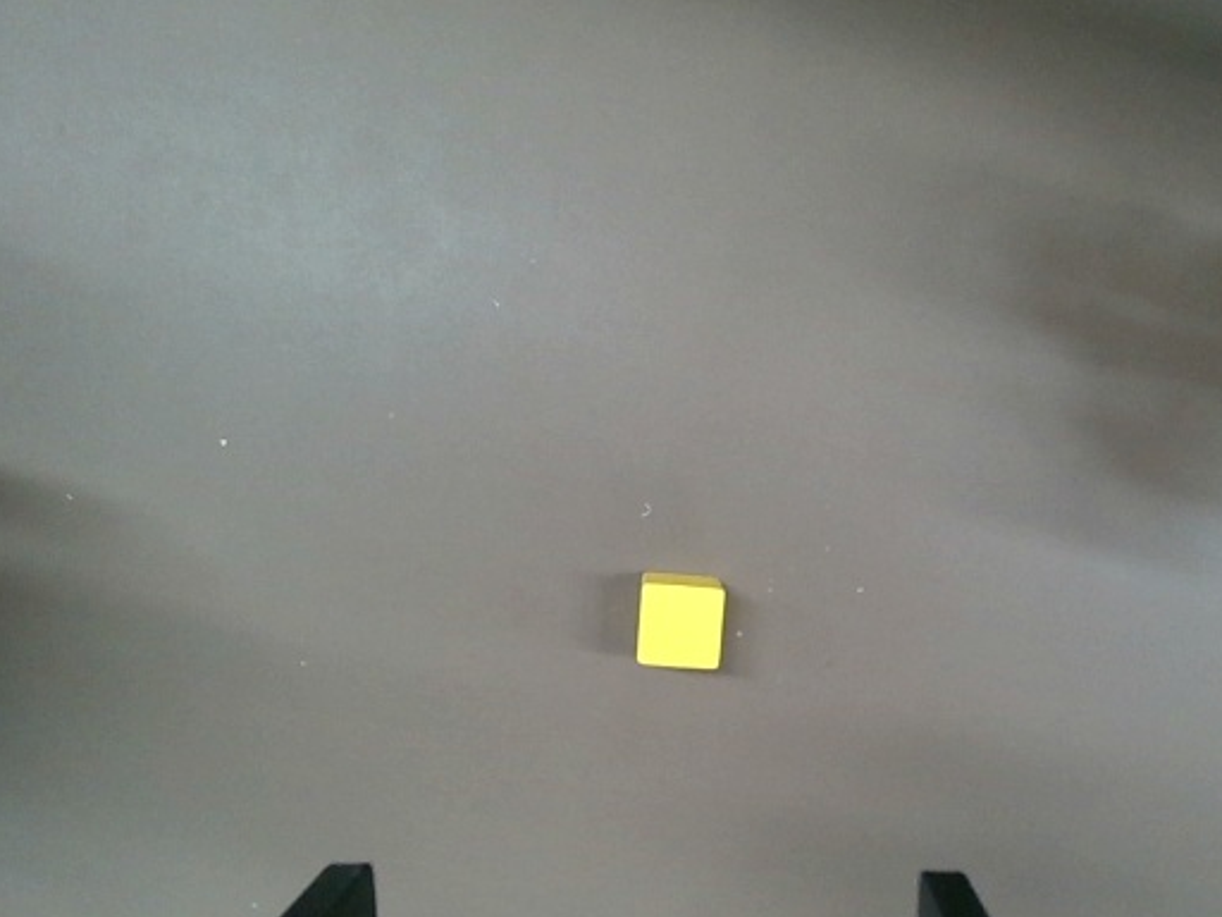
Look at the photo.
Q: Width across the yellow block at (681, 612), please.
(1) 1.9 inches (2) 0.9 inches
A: 1
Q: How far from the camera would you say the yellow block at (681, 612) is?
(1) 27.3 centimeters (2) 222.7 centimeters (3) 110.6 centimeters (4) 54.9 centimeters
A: 4
